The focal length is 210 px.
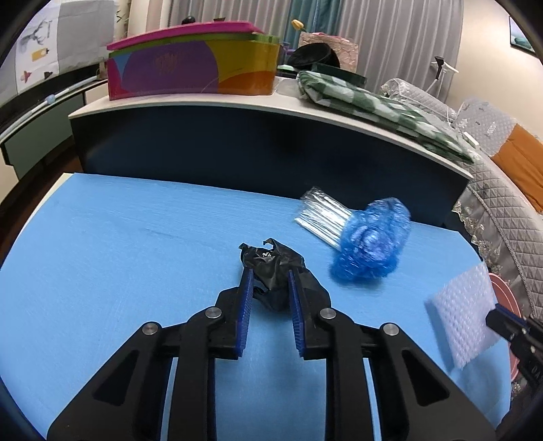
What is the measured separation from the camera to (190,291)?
143mm

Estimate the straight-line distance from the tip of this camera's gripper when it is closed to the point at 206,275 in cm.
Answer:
5.8

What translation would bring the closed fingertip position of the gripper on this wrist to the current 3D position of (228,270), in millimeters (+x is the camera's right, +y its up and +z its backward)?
(-34, -5, -32)

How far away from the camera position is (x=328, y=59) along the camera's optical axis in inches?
17.05

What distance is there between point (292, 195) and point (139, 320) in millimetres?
195

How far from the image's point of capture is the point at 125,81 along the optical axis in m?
0.174

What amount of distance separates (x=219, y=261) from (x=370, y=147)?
181mm

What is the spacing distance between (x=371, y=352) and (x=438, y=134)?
0.287m

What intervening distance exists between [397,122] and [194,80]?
22.9cm

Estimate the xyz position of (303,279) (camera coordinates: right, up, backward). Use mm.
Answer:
(17, -31, -106)

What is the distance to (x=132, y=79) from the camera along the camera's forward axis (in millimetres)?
173

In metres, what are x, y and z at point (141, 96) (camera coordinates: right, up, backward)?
(-0.166, 0.159, -0.191)

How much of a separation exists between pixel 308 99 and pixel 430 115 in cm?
131.9

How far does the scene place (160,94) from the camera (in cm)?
19.1

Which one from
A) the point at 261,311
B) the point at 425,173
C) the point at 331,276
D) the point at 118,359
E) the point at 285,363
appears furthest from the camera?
the point at 425,173

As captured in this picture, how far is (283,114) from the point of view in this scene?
0.575ft

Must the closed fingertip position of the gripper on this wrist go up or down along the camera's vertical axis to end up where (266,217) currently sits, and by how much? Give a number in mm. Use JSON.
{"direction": "up", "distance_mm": 38}

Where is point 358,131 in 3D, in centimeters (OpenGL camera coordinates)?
(8.4, 8.7, -17.7)

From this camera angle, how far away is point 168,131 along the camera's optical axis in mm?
191

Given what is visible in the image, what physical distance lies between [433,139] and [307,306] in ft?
0.806

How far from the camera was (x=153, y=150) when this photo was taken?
0.678ft

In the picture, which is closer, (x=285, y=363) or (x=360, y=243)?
(x=285, y=363)

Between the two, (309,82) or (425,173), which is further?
(425,173)

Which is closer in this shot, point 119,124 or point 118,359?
point 118,359

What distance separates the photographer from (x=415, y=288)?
170 millimetres

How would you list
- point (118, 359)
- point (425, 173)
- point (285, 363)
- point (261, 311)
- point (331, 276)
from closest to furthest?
point (118, 359) < point (285, 363) < point (261, 311) < point (331, 276) < point (425, 173)

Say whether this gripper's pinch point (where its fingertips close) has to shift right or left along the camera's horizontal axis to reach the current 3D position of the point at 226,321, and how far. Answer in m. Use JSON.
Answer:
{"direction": "left", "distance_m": 0.018}
